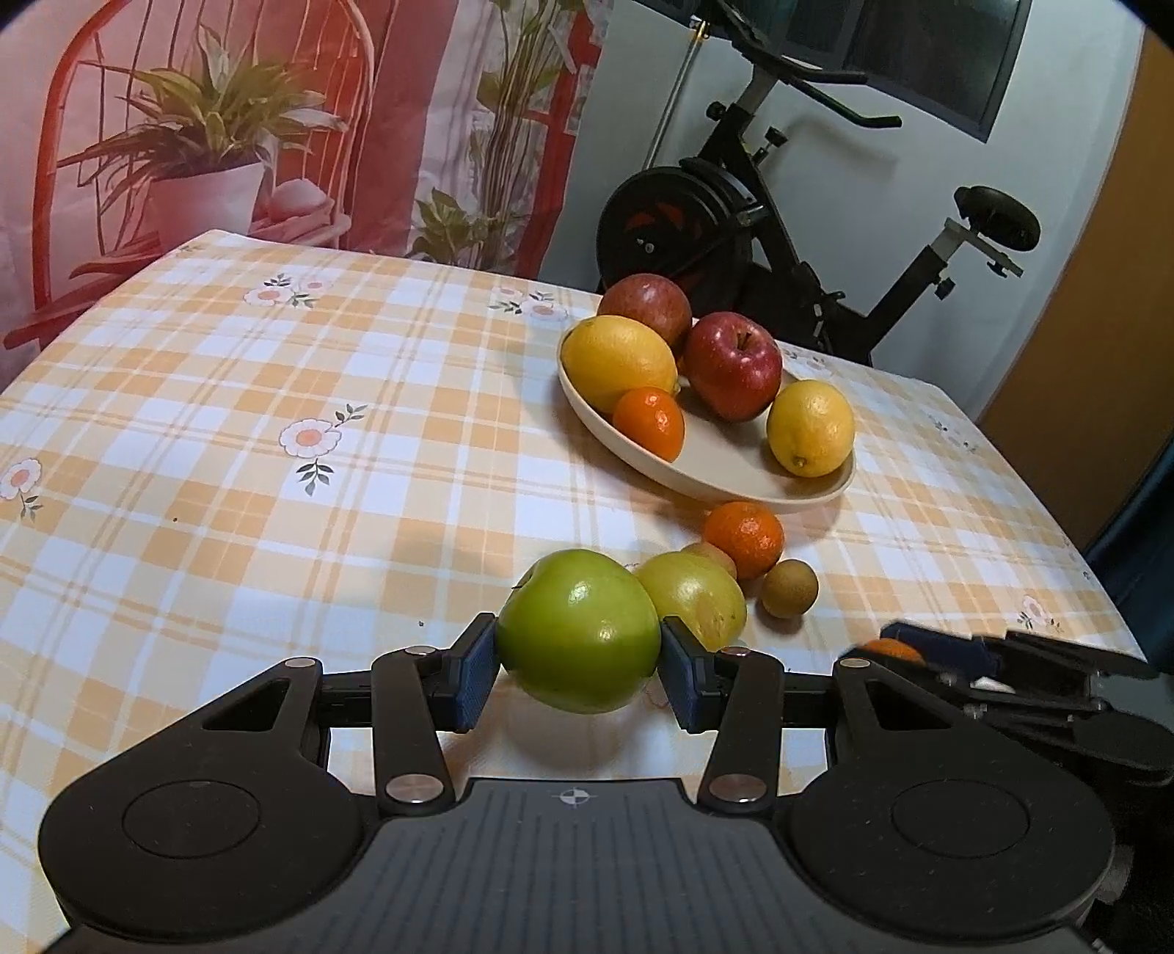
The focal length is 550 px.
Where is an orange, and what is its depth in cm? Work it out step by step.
Pixel: (739, 528)
Endpoints: (720, 505), (773, 566)
Size in pixels = √((773 - 720)² + (566 - 505)²) = 81 px
Real size ≈ 3.6 cm
Depth = focal length · real size / size in pixels = 550 · 3.6 / 81 = 24.4 cm
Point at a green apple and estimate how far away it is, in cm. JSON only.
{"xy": [577, 641], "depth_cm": 12.5}
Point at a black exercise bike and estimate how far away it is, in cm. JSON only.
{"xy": [690, 220], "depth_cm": 122.9}
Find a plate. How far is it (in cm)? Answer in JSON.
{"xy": [727, 461], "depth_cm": 30.7}
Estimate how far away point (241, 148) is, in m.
0.406
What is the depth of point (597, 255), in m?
1.481
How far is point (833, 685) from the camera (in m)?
0.091
